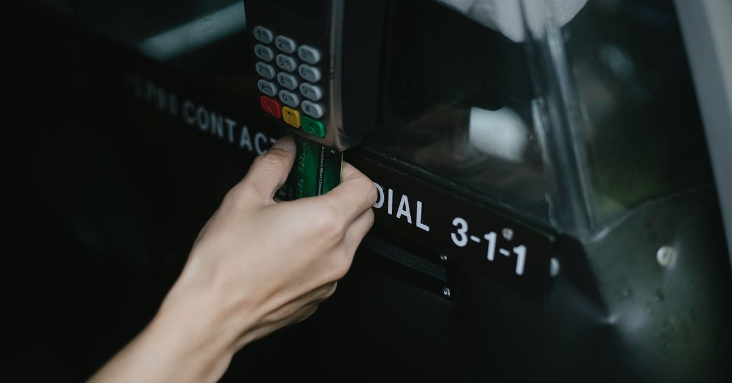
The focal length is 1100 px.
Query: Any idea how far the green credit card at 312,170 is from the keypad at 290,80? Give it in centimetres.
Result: 9
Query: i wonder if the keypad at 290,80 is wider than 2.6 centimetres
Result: Yes.
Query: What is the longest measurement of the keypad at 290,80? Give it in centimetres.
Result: 9
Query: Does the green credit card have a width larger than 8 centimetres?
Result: No.
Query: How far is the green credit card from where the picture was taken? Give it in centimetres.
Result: 88
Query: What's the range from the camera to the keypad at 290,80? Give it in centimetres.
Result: 82
